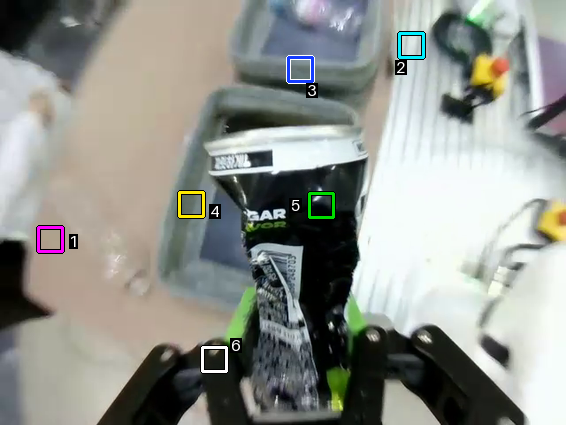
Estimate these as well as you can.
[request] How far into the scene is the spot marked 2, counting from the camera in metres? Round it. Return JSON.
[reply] {"answer_m": 0.64}
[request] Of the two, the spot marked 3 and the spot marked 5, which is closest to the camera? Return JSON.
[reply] {"answer": "spot marked 5"}
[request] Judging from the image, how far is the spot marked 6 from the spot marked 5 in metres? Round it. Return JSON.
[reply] {"answer_m": 0.06}
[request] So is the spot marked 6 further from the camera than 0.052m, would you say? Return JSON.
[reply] {"answer": true}
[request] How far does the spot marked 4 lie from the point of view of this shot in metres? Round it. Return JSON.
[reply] {"answer_m": 0.46}
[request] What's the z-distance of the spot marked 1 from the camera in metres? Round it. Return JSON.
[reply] {"answer_m": 0.50}
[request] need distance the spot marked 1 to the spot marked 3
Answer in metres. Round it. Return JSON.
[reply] {"answer_m": 0.54}
